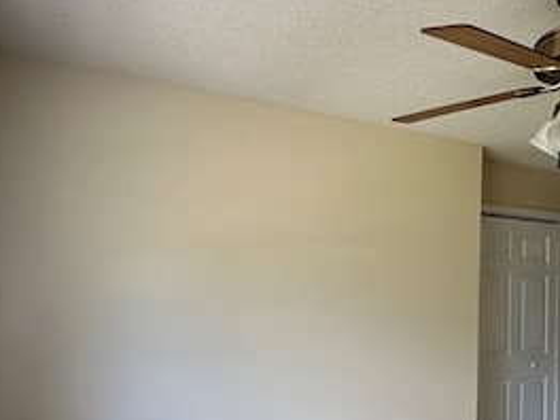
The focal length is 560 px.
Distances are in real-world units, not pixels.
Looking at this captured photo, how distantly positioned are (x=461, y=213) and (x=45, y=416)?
2.31 metres

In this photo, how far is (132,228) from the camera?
102 inches

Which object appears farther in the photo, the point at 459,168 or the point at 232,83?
the point at 459,168

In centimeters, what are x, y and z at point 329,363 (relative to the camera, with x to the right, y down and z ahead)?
(27, 81, 282)

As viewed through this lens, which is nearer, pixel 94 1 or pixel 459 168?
pixel 94 1

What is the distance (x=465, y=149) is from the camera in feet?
10.6

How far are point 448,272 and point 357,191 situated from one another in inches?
28.9

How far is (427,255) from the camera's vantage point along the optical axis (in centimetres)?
308

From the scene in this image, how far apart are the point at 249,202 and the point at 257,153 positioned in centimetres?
24

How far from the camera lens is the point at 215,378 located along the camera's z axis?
8.59 ft

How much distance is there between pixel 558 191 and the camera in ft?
12.4

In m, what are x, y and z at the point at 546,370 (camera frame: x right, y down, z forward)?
(1.93, 1.16, 3.62)

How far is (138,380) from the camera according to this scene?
2.52 metres

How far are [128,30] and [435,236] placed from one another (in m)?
1.84

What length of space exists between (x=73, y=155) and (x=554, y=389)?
3.36m

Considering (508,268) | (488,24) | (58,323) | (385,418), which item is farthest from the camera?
(508,268)

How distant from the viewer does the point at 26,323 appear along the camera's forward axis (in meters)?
2.42

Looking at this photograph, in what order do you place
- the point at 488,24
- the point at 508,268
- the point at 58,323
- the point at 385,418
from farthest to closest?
1. the point at 508,268
2. the point at 385,418
3. the point at 58,323
4. the point at 488,24

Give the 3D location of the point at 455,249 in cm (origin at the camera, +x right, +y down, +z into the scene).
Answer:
(104, 23, 314)

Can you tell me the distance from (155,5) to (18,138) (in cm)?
87

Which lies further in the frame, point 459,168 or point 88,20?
point 459,168

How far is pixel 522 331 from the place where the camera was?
11.7 ft

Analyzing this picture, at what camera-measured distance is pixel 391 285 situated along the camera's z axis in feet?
9.78
